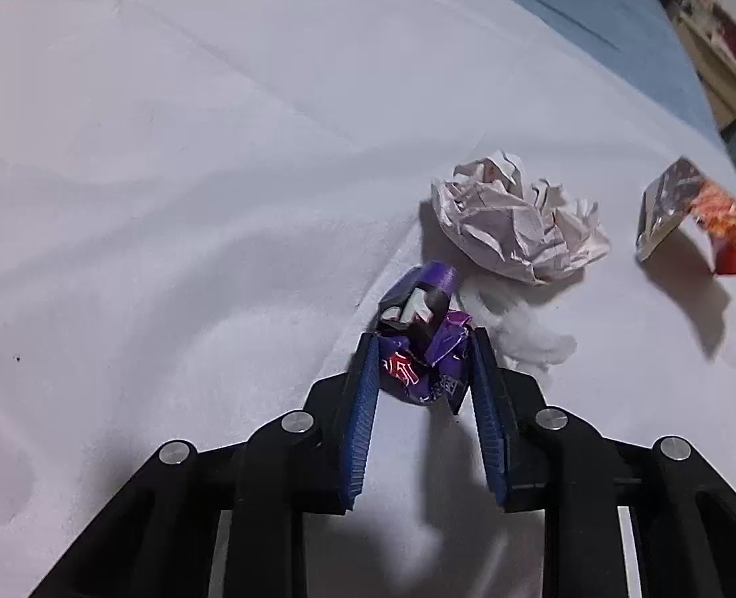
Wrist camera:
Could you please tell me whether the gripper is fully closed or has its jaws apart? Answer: The gripper is partly open, with its jaws apart on either side of an object.
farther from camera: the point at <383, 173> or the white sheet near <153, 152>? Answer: the point at <383, 173>
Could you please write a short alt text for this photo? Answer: A black gripper with blue pads reaches over a white cloth strewn with crumpled litter.
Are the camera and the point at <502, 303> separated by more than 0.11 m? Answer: yes
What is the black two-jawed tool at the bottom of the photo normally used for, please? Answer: Grasping and picking up objects.
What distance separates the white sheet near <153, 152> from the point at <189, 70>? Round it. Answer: ~0.06 m
